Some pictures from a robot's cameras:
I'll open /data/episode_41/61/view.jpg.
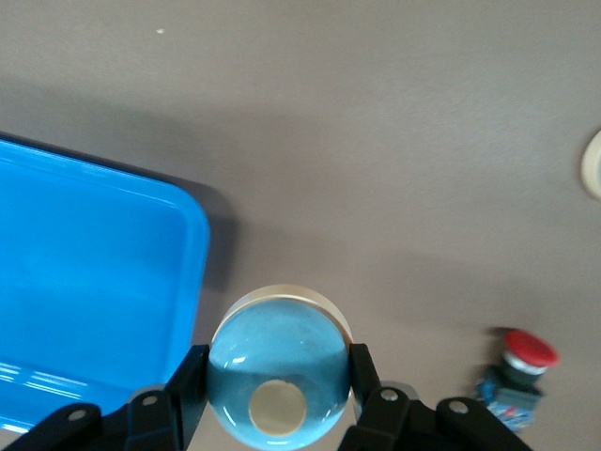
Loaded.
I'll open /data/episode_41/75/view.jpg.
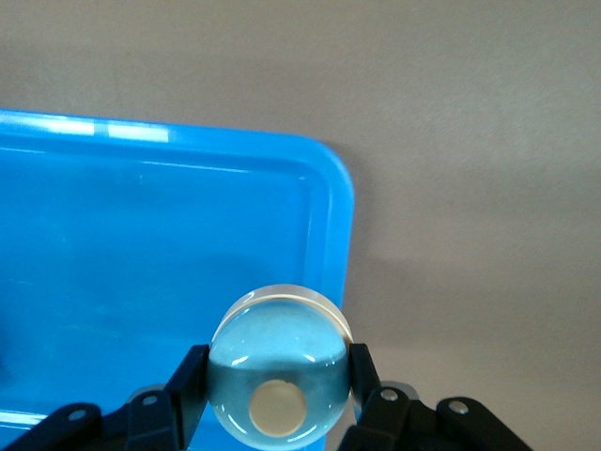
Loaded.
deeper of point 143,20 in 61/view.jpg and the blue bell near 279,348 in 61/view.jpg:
point 143,20 in 61/view.jpg
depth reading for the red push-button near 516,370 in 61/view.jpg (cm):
28
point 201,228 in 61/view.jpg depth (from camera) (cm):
26
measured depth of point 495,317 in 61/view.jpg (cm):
30
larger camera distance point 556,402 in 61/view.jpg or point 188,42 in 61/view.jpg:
point 556,402 in 61/view.jpg
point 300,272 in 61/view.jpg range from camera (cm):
30
